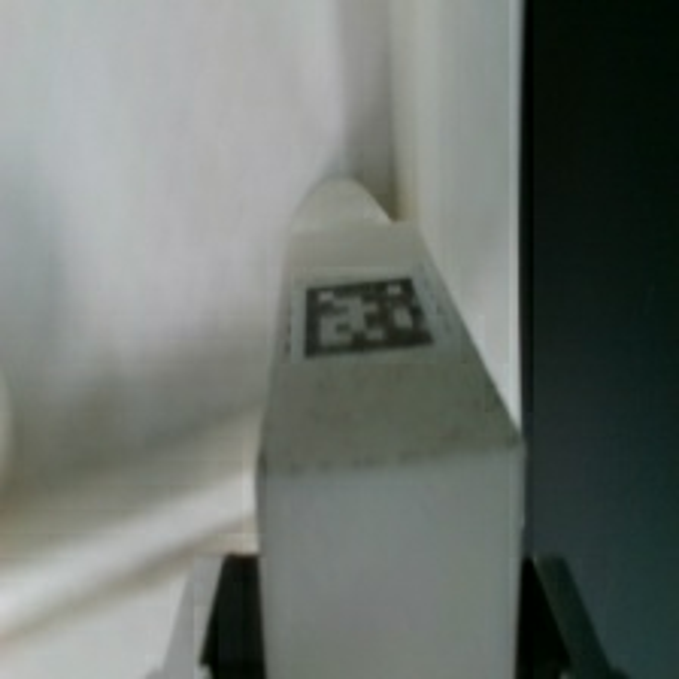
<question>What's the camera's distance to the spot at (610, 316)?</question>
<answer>16.8 centimetres</answer>
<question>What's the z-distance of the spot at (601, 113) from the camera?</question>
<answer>15.4 centimetres</answer>
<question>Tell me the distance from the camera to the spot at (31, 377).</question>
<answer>14.0 centimetres</answer>
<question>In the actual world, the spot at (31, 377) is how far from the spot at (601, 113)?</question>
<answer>18.0 centimetres</answer>
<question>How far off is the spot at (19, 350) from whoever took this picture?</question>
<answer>13.8 centimetres</answer>
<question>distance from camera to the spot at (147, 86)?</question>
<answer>13.1 centimetres</answer>
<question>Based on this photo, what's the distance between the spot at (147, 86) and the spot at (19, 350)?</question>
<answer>5.7 centimetres</answer>
